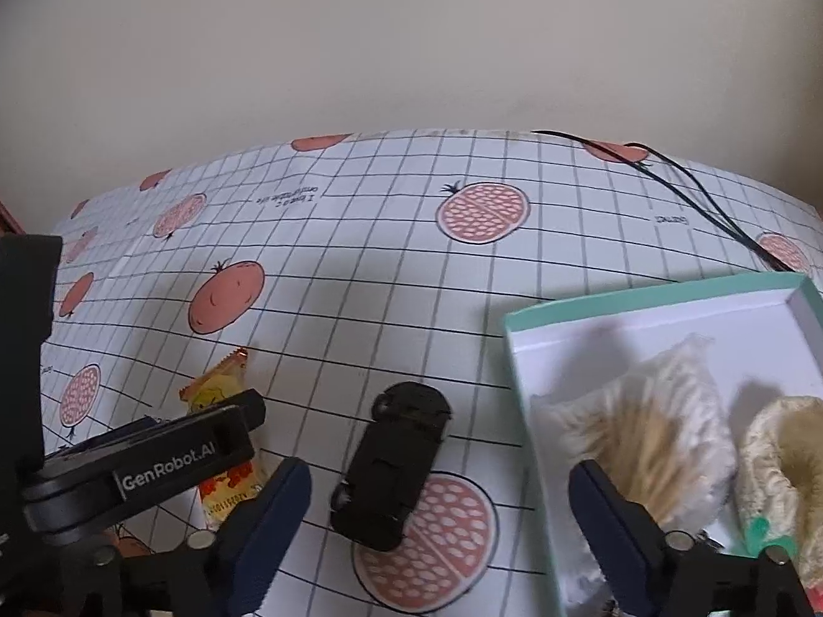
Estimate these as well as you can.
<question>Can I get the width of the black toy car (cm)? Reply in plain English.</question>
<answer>For the black toy car, the width is 3.2 cm.</answer>
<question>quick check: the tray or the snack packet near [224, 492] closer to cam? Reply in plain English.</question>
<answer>Checking the tray against the snack packet near [224, 492], the one with less depth is the snack packet.</answer>
